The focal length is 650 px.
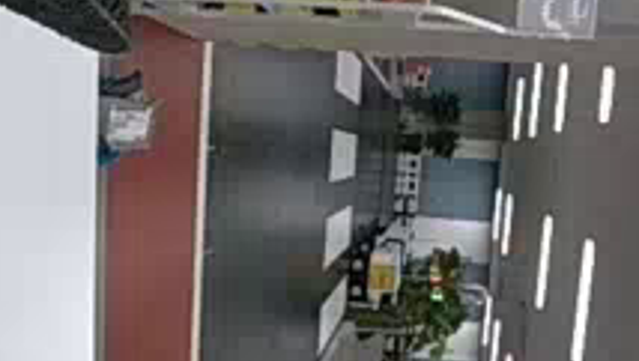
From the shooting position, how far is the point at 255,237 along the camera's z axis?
422.0 cm

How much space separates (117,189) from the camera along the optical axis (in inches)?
103.74

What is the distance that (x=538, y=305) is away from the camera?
8293 mm

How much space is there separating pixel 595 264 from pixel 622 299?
3.247ft

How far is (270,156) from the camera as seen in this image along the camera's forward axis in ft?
14.722

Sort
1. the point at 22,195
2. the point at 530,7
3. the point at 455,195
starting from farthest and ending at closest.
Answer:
the point at 455,195 > the point at 530,7 > the point at 22,195

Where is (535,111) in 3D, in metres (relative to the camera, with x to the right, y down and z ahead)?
(3.381, -1.070, 9.844)

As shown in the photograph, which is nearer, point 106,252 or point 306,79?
point 106,252

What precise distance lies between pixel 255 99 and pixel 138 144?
1.904 meters

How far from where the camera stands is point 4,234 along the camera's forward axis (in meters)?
0.466

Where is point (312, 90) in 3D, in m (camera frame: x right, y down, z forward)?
(-0.042, -0.757, 5.646)

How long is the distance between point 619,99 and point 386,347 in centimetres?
550.5

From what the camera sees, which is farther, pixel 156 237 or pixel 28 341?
pixel 156 237

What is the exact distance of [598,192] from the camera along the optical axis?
6.210m

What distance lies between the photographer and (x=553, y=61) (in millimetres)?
2709

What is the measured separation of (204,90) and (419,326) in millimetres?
6672

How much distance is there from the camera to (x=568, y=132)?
25.947ft

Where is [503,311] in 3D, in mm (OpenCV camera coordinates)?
(2991, 2133, 10129)

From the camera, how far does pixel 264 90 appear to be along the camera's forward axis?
424.0cm

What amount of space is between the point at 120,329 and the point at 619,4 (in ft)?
7.355

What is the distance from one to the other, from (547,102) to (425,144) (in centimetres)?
277.8

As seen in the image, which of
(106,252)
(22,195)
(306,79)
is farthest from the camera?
(306,79)

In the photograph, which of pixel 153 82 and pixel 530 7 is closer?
pixel 530 7
